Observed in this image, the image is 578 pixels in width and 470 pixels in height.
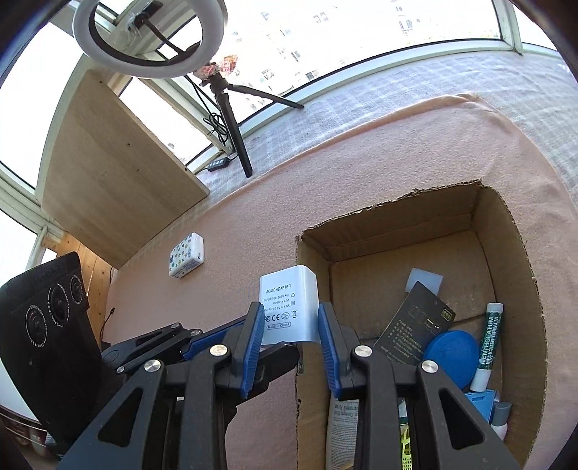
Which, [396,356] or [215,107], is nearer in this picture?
[396,356]

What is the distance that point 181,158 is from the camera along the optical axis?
1.689 ft

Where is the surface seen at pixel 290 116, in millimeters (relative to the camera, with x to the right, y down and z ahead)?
(1, -282, 408)

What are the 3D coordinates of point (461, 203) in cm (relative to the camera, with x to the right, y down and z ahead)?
(13.8, -3.9, 13.7)

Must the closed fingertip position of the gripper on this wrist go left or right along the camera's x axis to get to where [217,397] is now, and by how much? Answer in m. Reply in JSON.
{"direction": "left", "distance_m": 0.025}

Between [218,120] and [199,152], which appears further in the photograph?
[199,152]

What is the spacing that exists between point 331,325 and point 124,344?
147 mm

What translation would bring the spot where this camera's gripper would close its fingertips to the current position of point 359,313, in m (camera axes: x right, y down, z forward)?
(0.061, 0.019, 0.061)

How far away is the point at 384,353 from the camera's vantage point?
5.54 inches

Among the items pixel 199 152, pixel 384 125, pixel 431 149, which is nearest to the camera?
pixel 431 149

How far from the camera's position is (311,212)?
27.3 centimetres

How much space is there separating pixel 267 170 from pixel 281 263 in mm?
184

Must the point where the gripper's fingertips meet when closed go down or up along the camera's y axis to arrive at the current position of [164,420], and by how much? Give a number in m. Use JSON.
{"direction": "down", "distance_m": 0.019}

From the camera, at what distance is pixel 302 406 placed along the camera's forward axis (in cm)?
13.0

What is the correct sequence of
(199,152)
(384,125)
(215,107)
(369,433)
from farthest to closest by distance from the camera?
1. (199,152)
2. (215,107)
3. (384,125)
4. (369,433)

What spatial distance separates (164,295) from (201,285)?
0.414 feet

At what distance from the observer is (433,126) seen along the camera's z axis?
0.22 metres

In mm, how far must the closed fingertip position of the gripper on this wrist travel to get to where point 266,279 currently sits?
26

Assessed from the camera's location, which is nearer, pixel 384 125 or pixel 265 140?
pixel 384 125

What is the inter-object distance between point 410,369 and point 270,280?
0.307 feet

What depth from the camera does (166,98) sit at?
0.32 metres

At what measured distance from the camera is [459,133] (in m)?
0.20

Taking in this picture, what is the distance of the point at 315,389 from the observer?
147mm

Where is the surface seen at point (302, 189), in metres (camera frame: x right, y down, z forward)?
(0.017, -0.084, 0.296)

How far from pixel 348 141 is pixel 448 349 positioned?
0.29 meters

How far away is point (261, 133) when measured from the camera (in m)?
0.44

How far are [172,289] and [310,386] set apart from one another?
33.3 cm
